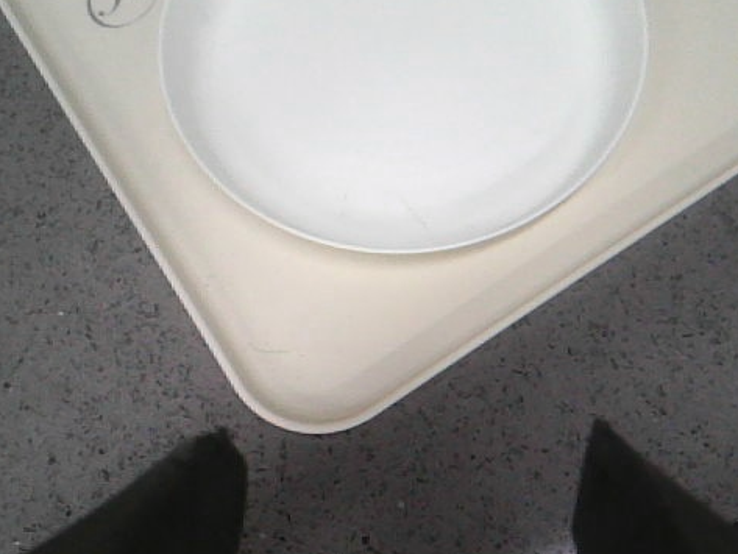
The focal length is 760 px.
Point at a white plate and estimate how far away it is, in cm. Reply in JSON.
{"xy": [379, 114], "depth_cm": 30.5}
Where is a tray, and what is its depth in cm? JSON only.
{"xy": [320, 333], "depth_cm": 27.8}
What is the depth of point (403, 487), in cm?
25.9
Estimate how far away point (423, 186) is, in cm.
29.5
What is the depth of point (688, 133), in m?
0.30
